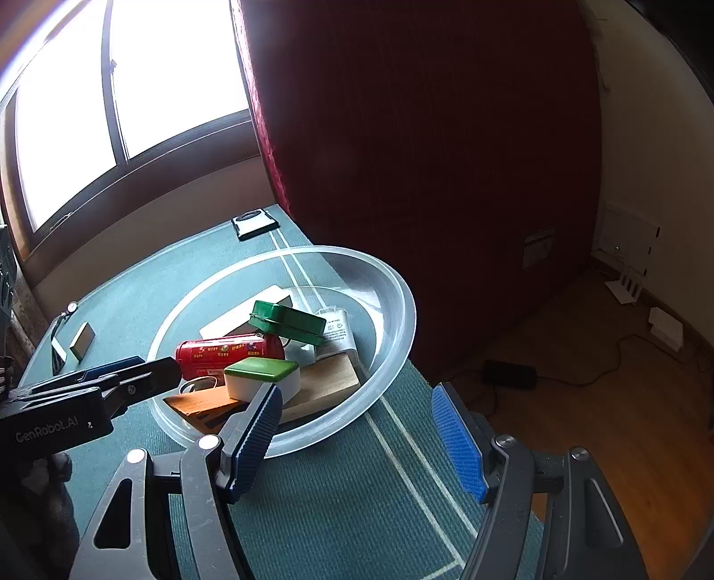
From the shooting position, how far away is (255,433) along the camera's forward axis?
81mm

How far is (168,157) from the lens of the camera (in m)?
0.53

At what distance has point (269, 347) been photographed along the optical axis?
17.8 centimetres

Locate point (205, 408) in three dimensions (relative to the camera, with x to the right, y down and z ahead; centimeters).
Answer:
(-8.5, 5.3, 13.0)

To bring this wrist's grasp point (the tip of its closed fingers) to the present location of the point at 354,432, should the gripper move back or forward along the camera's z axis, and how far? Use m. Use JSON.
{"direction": "forward", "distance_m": 0.031}

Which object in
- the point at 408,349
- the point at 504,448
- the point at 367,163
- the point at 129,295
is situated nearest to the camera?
the point at 504,448

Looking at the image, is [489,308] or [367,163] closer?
[367,163]

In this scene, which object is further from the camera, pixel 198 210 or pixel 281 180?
pixel 198 210

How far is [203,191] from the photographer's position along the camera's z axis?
0.62 meters

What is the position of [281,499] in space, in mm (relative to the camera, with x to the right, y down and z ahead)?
(-44, 107, 128)

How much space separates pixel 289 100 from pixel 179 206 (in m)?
0.45

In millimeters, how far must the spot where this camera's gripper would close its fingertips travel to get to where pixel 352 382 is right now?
37

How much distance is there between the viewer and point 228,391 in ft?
0.48

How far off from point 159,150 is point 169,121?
0.442 ft

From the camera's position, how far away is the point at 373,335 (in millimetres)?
220

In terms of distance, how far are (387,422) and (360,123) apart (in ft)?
1.82

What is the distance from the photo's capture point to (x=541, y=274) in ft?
3.32

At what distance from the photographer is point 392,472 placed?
0.14 meters

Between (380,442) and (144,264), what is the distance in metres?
0.63

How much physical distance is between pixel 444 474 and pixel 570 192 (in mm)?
1331

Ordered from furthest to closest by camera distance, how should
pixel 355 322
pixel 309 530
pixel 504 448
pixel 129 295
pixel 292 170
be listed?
pixel 292 170, pixel 129 295, pixel 355 322, pixel 309 530, pixel 504 448

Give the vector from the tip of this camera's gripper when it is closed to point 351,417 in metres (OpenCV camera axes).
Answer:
(-0.005, 0.016, 0.003)

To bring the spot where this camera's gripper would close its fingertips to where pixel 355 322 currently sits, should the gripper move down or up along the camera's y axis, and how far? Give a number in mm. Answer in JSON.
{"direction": "up", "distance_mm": 29}

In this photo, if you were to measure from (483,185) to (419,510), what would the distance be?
794 millimetres

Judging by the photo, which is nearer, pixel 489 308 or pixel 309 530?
pixel 309 530

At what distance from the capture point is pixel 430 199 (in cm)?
62.4

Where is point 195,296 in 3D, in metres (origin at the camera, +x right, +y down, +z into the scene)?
(-0.168, -0.018, 0.248)
